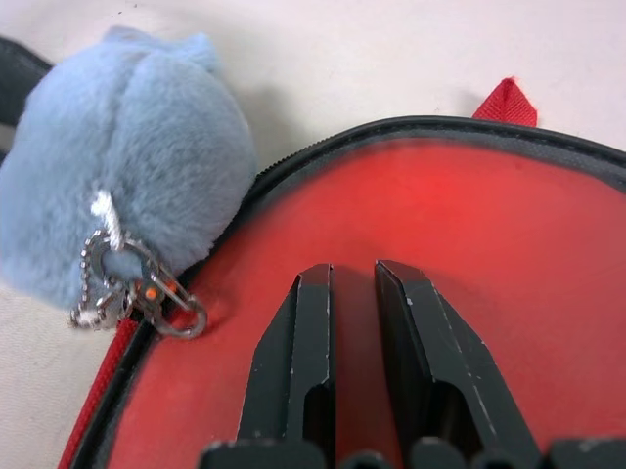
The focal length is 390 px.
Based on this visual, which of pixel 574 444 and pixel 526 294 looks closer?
pixel 574 444

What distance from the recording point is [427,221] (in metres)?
0.11

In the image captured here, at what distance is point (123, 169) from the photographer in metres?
0.08

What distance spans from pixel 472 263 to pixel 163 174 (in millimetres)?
82

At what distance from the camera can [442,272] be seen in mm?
104

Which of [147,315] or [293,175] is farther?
[293,175]

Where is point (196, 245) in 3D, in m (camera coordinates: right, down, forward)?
(-0.027, 0.003, 0.093)

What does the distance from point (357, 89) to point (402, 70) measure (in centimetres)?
2.2

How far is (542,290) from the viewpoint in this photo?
100 millimetres

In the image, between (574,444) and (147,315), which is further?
(147,315)

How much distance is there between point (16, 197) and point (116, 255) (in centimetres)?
2.4

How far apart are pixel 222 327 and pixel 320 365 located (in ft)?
0.14

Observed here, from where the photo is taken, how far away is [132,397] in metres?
0.10

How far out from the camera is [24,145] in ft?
0.27

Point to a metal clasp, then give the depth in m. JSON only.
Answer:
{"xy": [161, 298], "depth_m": 0.090}

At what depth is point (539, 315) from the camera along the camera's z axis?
0.10m

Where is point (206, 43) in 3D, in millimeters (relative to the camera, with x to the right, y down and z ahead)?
(-32, -61, 122)

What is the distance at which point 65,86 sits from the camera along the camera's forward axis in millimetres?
84
